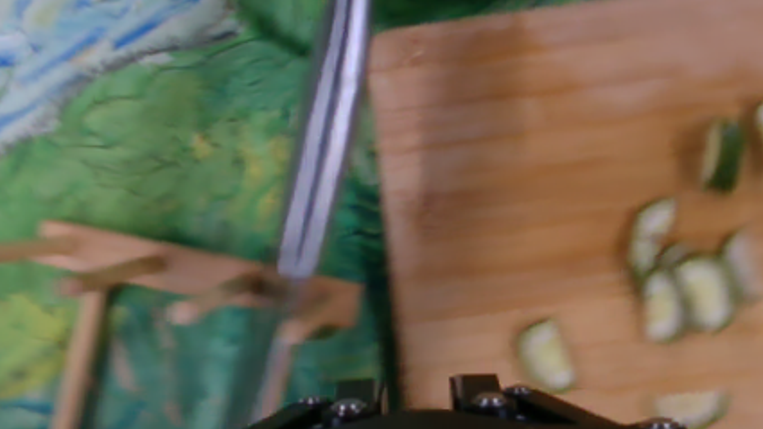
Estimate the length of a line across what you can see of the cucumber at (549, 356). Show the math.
Physical size ≈ 2.1 cm
Edges: (523, 366), (565, 351)
Size in the image = √((565 - 523)² + (366 - 351)²) = 45 px
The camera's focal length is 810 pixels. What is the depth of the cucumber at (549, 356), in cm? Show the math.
Distance from the camera = focal length · physical size / size in the image = 810 · 2.1 / 45 = 37.8 cm
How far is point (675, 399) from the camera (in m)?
0.382
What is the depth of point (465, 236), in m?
0.386
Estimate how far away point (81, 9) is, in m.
0.406
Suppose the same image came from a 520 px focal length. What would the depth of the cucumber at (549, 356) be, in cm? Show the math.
Distance from the camera = focal length · physical size / size in the image = 520 · 2.1 / 45 = 24.3 cm
